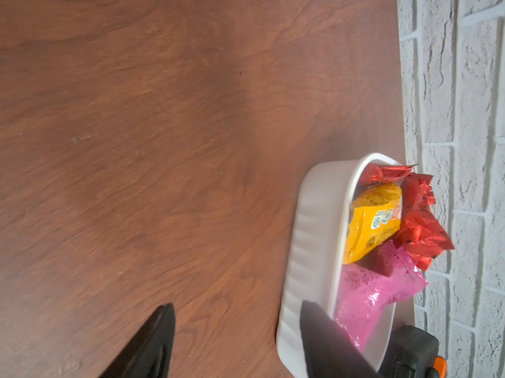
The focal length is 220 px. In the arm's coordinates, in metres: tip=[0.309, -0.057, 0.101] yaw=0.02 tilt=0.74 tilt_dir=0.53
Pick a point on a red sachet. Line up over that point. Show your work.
Red sachet: at (378, 174)
Where the gripper would land: (165, 240)
Gap right in the picture ≈ 0.176 m
Gap up in the picture ≈ 0.040 m
Picture right, in the arm's axes = (cos(yaw), sin(yaw)) = (cos(0.02), sin(0.02)) = (1.000, 0.020)
Picture up, in the arm's axes = (-sin(yaw), cos(yaw)) = (-0.020, 1.000)
Move = gap right · picture right + gap up · picture up = 0.176 · (1.000, 0.020) + 0.040 · (-0.020, 1.000) = (0.175, 0.044) m
Target = tip + move = (0.309, -0.057) + (0.175, 0.044) = (0.484, -0.013) m
Distance to move = √(0.175² + 0.044²) = 0.180 m
Lined up already (within 0.02 m)? 0.180 ≥ 0.02, so no
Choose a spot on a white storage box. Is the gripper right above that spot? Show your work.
White storage box: at (329, 185)
Where the gripper would land: (165, 240)
Gap right in the picture ≈ 0.140 m
Gap up in the picture ≈ 0.030 m
Picture right, in the arm's axes = (cos(yaw), sin(yaw)) = (cos(0.02), sin(0.02)) = (1.000, 0.020)
Picture up, in the arm's axes = (-sin(yaw), cos(yaw)) = (-0.020, 1.000)
Move = gap right · picture right + gap up · picture up = 0.140 · (1.000, 0.020) + 0.030 · (-0.020, 1.000) = (0.139, 0.033) m
Target = tip + move = (0.309, -0.057) + (0.139, 0.033) = (0.448, -0.024) m
Distance to move = √(0.139² + 0.033²) = 0.143 m
Lined up (within 0.02 m)? 0.143 ≥ 0.02, so no
